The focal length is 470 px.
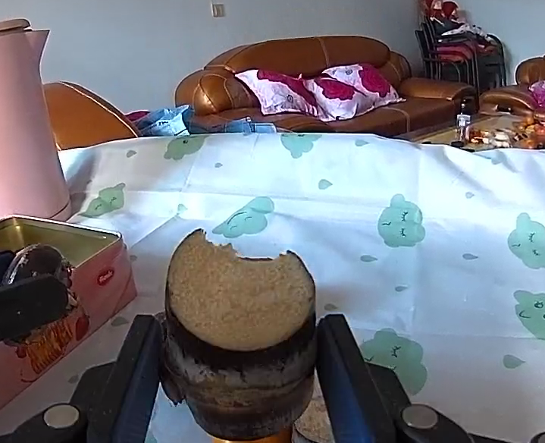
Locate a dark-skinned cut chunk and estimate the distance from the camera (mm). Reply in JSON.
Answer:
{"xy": [240, 292], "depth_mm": 109}

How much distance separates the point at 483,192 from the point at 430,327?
180 mm

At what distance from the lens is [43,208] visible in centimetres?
45.0

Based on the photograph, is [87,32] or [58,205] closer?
[58,205]

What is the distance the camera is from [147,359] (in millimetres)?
99

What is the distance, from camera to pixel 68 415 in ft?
0.240

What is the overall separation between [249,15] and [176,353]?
3.271 metres

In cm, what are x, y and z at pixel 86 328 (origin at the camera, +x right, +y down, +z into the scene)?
(-12.2, 7.2, 28.4)

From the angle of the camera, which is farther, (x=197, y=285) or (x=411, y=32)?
(x=411, y=32)

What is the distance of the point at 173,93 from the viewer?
2.815 meters

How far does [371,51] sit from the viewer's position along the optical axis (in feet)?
11.359

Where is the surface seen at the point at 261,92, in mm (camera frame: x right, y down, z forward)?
(-54, -722, 2554)

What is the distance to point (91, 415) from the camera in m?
0.076

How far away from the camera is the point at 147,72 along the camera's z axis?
267.1 centimetres

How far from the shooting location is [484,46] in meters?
3.593

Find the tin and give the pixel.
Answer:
(79, 246)

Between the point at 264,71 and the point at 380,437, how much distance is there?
2.771 metres

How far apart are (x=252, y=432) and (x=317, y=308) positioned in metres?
0.196

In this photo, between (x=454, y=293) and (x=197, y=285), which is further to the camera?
(x=454, y=293)
